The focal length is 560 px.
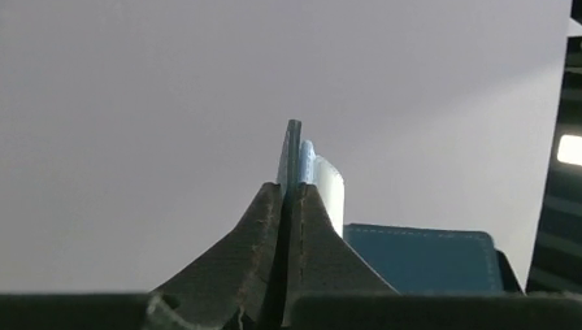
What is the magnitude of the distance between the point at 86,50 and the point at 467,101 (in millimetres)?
572

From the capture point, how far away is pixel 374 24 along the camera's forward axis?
80.9cm

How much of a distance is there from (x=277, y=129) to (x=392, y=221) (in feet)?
0.78

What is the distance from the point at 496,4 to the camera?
2.922 feet

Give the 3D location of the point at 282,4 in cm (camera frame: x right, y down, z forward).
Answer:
(-1.1, -21.8, 75.1)

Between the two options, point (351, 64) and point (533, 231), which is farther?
point (533, 231)

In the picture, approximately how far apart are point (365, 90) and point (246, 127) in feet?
0.62

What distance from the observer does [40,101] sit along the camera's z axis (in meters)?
0.66

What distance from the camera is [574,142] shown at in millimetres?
2152

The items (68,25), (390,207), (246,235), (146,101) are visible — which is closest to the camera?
(246,235)

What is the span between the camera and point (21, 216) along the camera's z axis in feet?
2.18

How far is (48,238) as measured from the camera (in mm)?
678

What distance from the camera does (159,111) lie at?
0.71m

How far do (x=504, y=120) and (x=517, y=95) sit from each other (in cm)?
5.0

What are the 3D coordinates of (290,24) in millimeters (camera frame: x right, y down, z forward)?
(0, -193, 759)

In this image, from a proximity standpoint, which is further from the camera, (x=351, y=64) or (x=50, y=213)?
(x=351, y=64)

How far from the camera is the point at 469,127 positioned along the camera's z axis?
0.90 meters

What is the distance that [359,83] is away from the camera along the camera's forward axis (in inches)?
31.92

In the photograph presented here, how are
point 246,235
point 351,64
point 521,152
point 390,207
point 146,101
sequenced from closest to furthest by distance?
1. point 246,235
2. point 146,101
3. point 351,64
4. point 390,207
5. point 521,152

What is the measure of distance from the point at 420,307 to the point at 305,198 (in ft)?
0.31

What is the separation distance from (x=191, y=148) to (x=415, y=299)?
0.71 metres

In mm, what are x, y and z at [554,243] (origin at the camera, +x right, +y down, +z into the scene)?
(1082, 321, 2284)

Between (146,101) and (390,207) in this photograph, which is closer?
(146,101)
